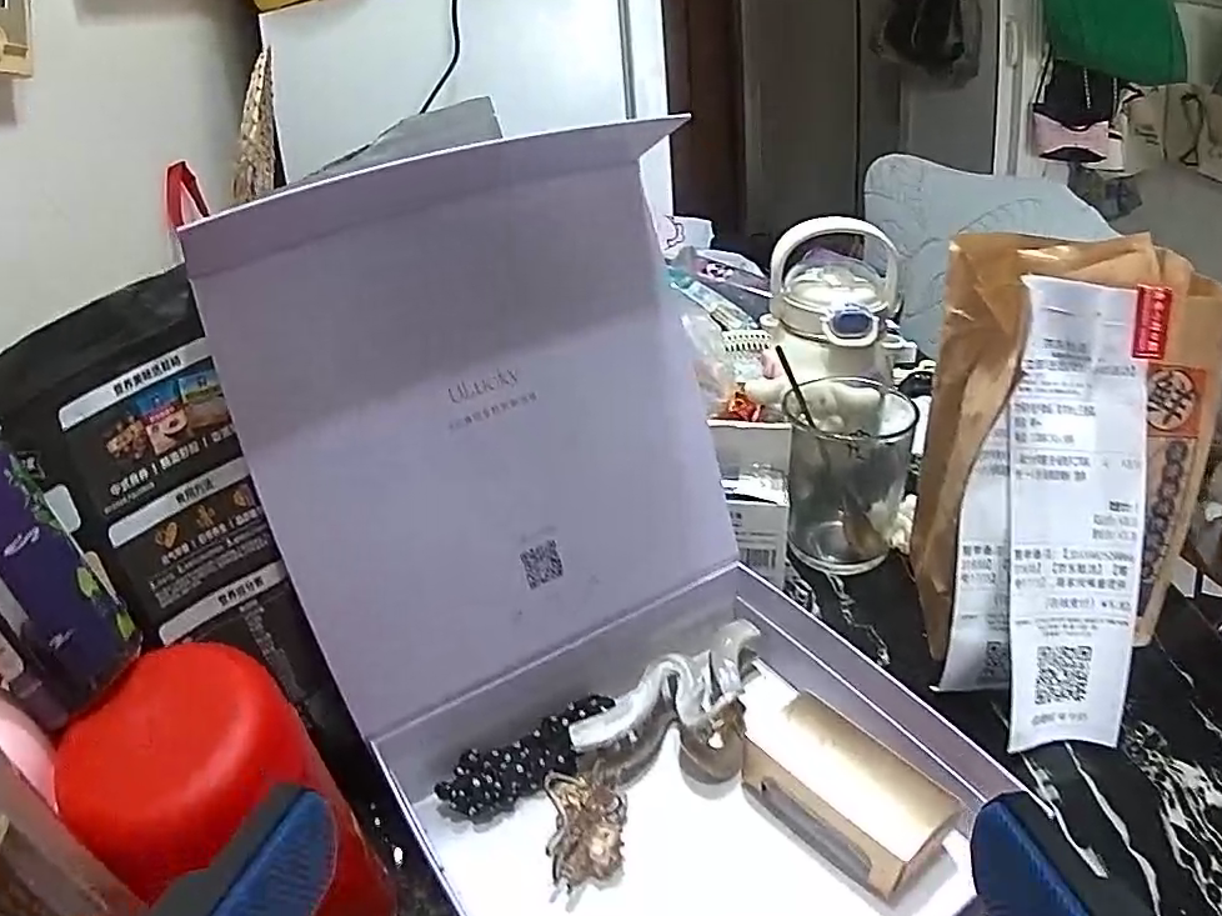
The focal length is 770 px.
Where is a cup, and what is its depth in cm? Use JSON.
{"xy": [846, 453], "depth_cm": 47.7}
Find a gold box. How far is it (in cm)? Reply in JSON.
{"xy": [839, 791], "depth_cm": 32.7}
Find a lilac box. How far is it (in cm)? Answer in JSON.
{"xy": [450, 340], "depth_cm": 32.7}
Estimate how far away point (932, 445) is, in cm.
41.7
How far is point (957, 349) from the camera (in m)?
0.37
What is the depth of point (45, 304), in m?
0.41
